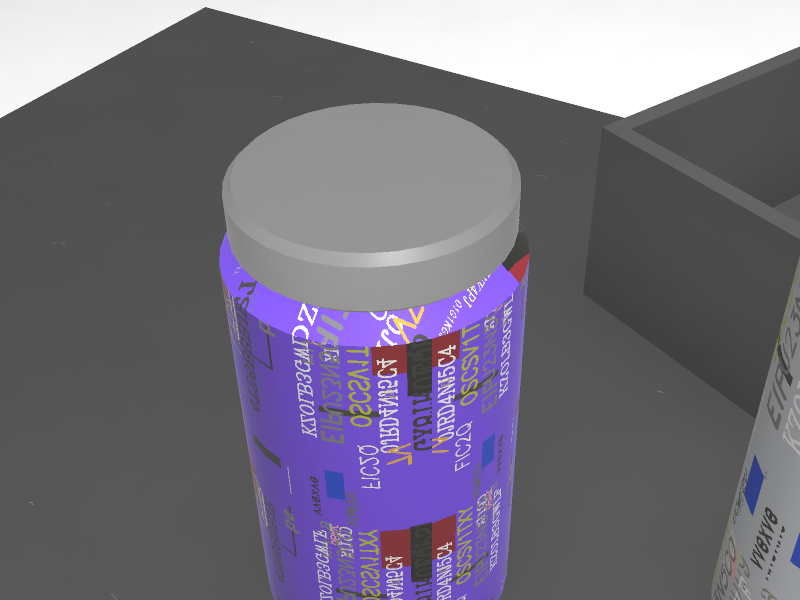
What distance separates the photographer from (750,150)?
424mm

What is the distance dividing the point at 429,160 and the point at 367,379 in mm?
51

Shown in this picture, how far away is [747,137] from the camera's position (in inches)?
16.47

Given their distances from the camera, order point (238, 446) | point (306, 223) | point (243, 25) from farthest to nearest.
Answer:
point (243, 25), point (238, 446), point (306, 223)

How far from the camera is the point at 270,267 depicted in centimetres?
21.4

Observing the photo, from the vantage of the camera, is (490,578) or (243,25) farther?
(243,25)

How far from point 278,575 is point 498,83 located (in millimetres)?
346

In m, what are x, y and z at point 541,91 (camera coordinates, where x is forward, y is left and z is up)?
(0.554, -0.074, 0.109)

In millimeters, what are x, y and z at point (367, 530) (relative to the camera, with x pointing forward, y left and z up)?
(251, 8, -55)

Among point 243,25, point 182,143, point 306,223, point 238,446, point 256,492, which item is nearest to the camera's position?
point 306,223

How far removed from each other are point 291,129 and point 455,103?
0.311 meters

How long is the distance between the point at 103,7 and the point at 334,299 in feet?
1.651

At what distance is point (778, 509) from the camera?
24.9 cm

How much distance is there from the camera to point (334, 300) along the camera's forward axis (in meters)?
0.212

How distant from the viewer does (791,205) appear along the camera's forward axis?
1.510 ft

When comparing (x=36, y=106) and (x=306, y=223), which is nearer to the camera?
(x=306, y=223)

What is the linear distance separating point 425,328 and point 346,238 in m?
0.025

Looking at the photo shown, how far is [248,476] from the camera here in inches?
13.68

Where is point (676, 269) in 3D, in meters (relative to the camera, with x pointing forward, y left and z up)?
(0.368, -0.097, 0.011)

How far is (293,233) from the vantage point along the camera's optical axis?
21.1 centimetres

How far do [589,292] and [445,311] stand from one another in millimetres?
208

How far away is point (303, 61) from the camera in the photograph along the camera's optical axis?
586 mm

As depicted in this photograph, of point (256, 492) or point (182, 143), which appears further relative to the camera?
point (182, 143)
